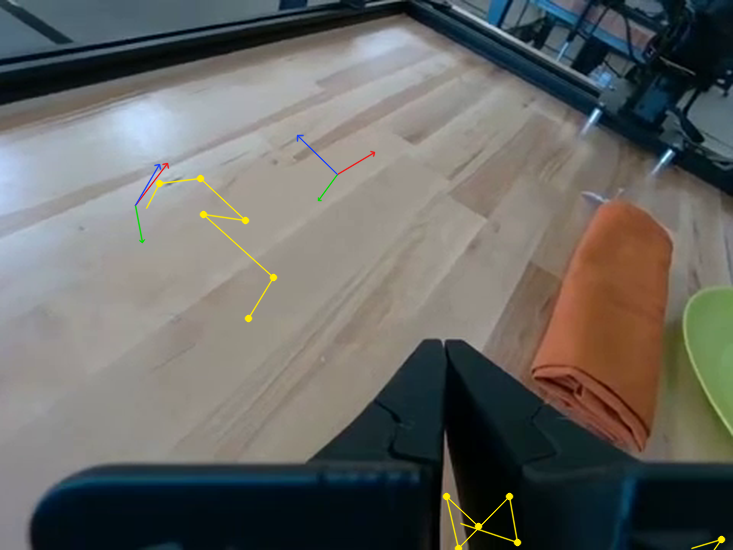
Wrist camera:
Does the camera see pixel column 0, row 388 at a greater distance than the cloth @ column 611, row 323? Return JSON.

{"value": false}

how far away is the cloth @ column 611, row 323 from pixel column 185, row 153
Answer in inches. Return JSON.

{"value_in": 12}

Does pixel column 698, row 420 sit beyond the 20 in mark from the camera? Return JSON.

{"value": false}

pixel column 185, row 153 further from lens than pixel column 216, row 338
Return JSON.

{"value": true}

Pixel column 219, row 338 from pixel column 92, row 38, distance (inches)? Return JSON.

{"value_in": 11}

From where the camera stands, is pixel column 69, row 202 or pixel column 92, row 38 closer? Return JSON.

{"value": "pixel column 69, row 202"}

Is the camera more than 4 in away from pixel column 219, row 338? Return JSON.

{"value": true}

